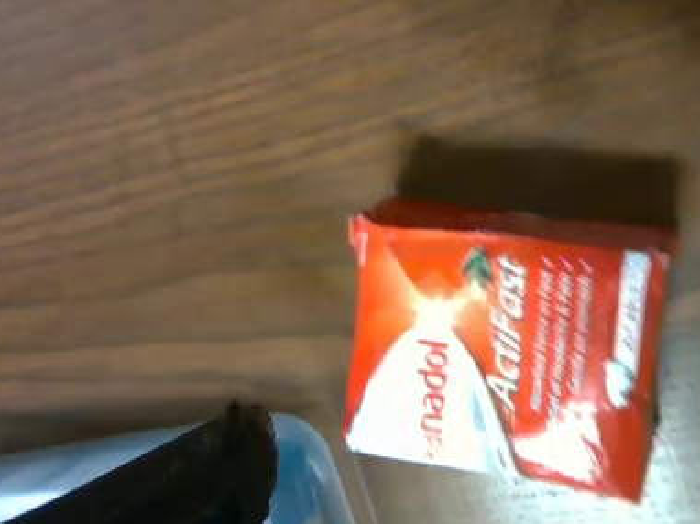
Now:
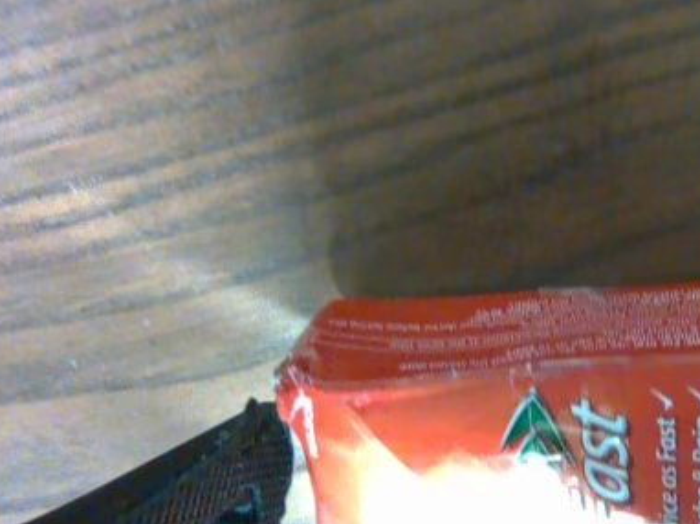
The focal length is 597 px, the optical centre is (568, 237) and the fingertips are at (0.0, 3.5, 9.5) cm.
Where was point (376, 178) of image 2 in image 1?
[446, 138]
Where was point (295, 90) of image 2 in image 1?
[405, 88]
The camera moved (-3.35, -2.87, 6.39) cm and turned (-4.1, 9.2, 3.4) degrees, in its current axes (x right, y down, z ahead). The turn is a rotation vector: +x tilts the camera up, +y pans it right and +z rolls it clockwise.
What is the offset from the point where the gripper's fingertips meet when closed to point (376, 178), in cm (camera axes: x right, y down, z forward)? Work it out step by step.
Match in image 1: (446, 138)
Lens distortion: small
With the camera's turn undone = (446, 138) rotated by (4.1, -9.2, -3.4) degrees = (332, 98)
Disparity in y = 98 - 178 = -80 px
Pixels from centre = 98 - 237 = -139 px
Depth = (focal length * move down - pixels from centre * move ahead) / disparity = (597 * (-2.87) - (-139) * 6.39) / (-80) = (-1713.39 - (-888.21)) / (-80) = -825.18 / (-80) = 10.3 cm
Right of the camera = (x - centre x) * depth / focal length = (376 - 568) * 10.3 / 597 = -3.3 cm
Down from the camera = (y - centre y) * depth / focal length = (178 - 237) * 10.3 / 597 = -1.0 cm
Offset = (right, down, depth) - fingertips = (-3.3, -1.0, 10.3) - (0.0, 3.5, 9.5) = (-3.3, -4.5, 0.8) cm
Between the fingers? no
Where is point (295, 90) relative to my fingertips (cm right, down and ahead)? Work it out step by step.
Match in image 1: (405, 88)
Lens distortion: small
With the camera's turn undone = (405, 88) rotated by (4.1, -9.2, -3.4) degrees = (281, 45)
Disparity in y = 45 - 90 = -45 px
Pixels from centre = 45 - 237 = -192 px
Depth = (focal length * move down - pixels from centre * move ahead) / disparity = (597 * (-2.87) - (-192) * 6.39) / (-45) = (-1713.39 - (-1226.88)) / (-45) = -486.51 / (-45) = 10.8 cm
Right of the camera = (x - centre x) * depth / focal length = (295 - 568) * 10.8 / 597 = -4.9 cm
Down from the camera = (y - centre y) * depth / focal length = (90 - 237) * 10.8 / 597 = -2.7 cm
Offset = (right, down, depth) - fingertips = (-4.9, -2.7, 10.8) - (0.0, 3.5, 9.5) = (-4.9, -6.2, 1.3) cm
Between the fingers? no
